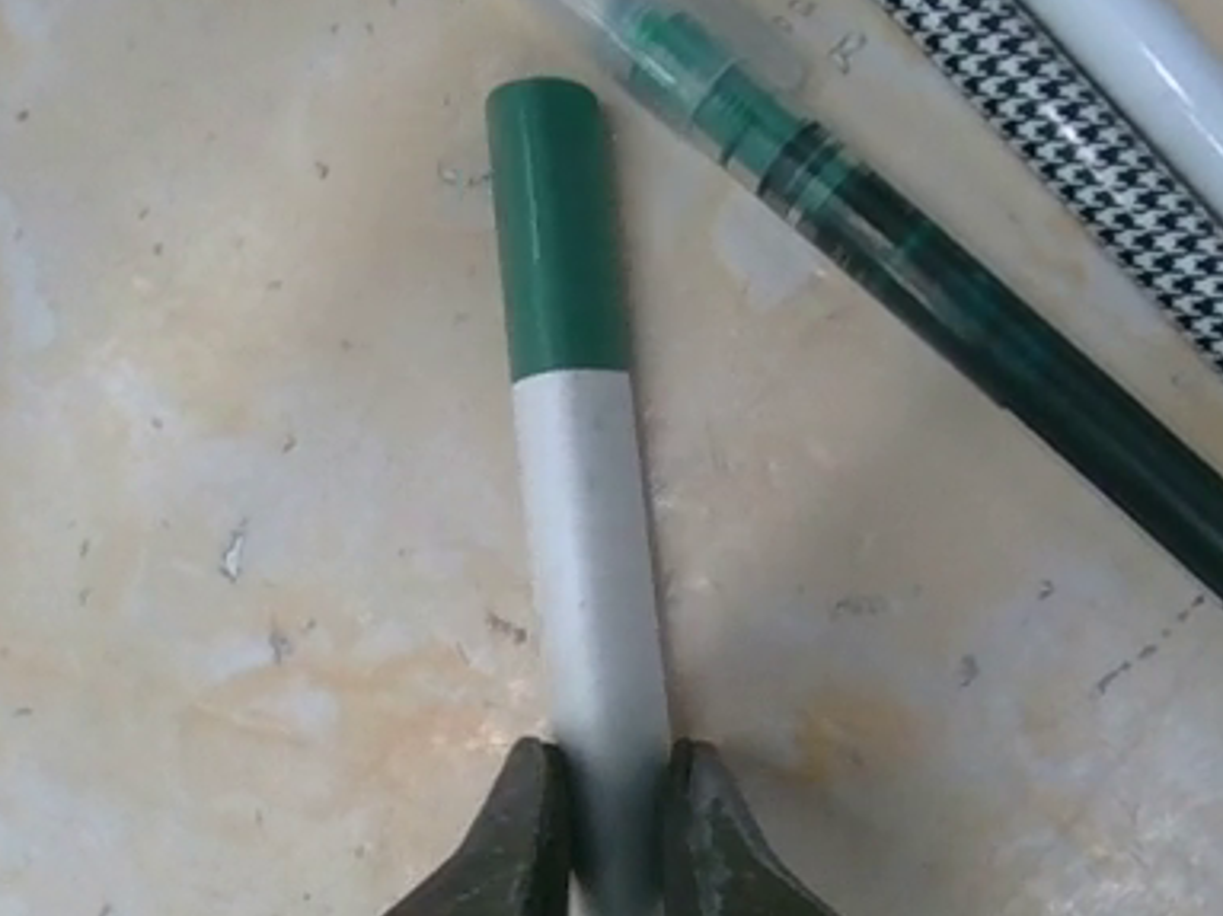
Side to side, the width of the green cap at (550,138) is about 0.5in.
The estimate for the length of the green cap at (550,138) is 1.2in.
